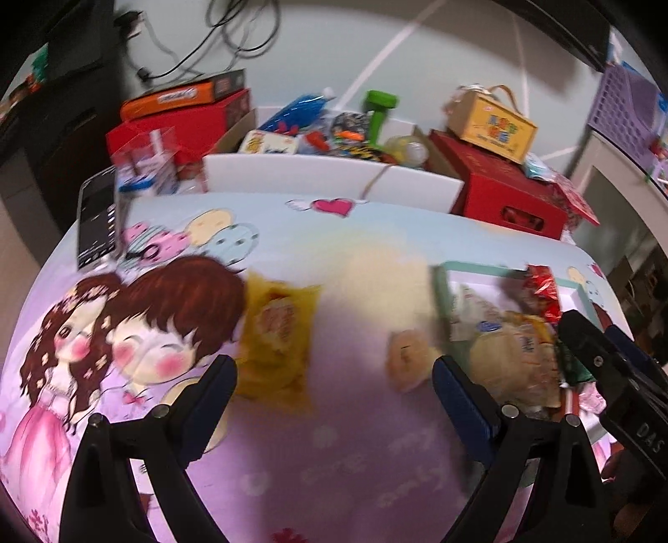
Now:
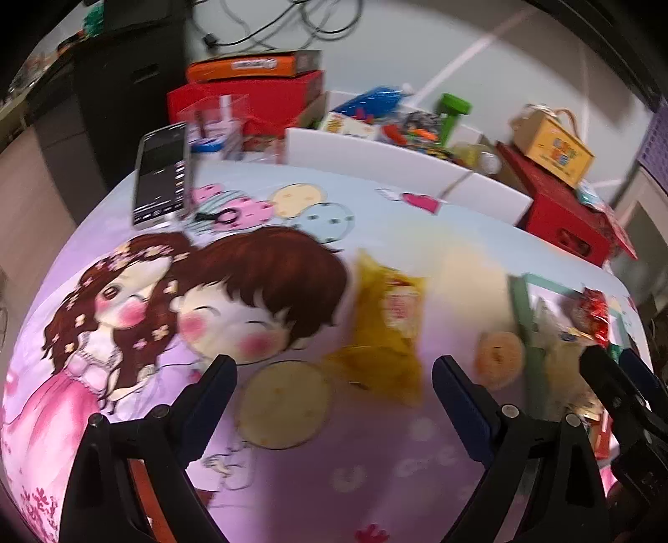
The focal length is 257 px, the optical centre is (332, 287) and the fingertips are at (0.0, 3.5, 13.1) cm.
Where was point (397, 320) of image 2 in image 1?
[267, 334]
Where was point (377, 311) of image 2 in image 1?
[251, 326]
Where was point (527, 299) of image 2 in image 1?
[447, 290]
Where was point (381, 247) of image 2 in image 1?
[283, 260]
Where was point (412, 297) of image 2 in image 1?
[286, 308]
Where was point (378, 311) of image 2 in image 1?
[252, 327]
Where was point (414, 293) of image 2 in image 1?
[289, 304]
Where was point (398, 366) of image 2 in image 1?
[283, 378]
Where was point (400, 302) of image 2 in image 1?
[272, 315]
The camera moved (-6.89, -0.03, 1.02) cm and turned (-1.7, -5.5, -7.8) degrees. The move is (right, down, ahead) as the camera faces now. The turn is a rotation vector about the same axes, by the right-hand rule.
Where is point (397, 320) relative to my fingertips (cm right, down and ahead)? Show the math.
In image 1: (267, 334)
Lens distortion: small
With the camera's turn undone = (267, 334) rotated by (1.7, 5.5, 7.8) degrees = (288, 318)
Disparity in x = 288 - 397 = -109 px
Pixels from centre = 288 - 332 = -44 px
Depth = (focal length * move right - pixels from centre * move ahead) / disparity = (257 * (-6.89) - (-44) * 1.02) / (-109) = (-1770.73 - (-44.88)) / (-109) = -1725.85 / (-109) = 15.8 cm
Right of the camera = (x - centre x) * depth / focal length = (397 - 332) * 15.8 / 257 = 4.0 cm
Down from the camera = (y - centre y) * depth / focal length = (320 - 287) * 15.8 / 257 = 2.0 cm
From the fingertips = (right, down, depth) - fingertips = (4.0, 2.0, 15.8) - (0.0, 3.5, 13.1) = (4.0, -1.5, 2.7) cm
Is that point where the fingertips would close? no
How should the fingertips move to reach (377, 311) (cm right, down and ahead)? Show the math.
In image 1: (251, 326)
Lens distortion: small
With the camera's turn undone = (251, 326) rotated by (1.7, 5.5, 7.8) degrees = (274, 308)
Disparity in x = 274 - 377 = -103 px
Pixels from centre = 274 - 332 = -58 px
Depth = (focal length * move right - pixels from centre * move ahead) / disparity = (257 * (-6.89) - (-58) * 1.02) / (-103) = (-1770.73 - (-59.16)) / (-103) = -1711.57 / (-103) = 16.6 cm
Right of the camera = (x - centre x) * depth / focal length = (377 - 332) * 16.6 / 257 = 2.9 cm
Down from the camera = (y - centre y) * depth / focal length = (311 - 287) * 16.6 / 257 = 1.6 cm
From the fingertips = (right, down, depth) - fingertips = (2.9, 1.6, 16.6) - (0.0, 3.5, 13.1) = (2.9, -1.9, 3.5) cm
Is that point where the fingertips would close? no
